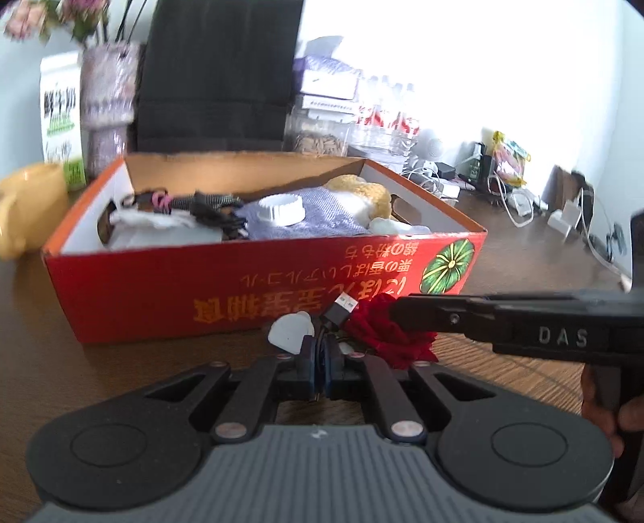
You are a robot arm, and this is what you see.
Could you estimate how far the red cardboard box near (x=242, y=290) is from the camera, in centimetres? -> 17.2 centimetres.
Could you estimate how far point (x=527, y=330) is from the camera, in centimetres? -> 9.0 centimetres.
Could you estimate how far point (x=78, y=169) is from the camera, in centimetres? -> 35.7 centimetres.
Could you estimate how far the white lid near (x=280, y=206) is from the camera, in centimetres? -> 23.8 centimetres.
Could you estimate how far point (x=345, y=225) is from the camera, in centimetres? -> 24.4 centimetres.
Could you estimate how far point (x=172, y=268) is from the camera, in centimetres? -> 14.5 centimetres.
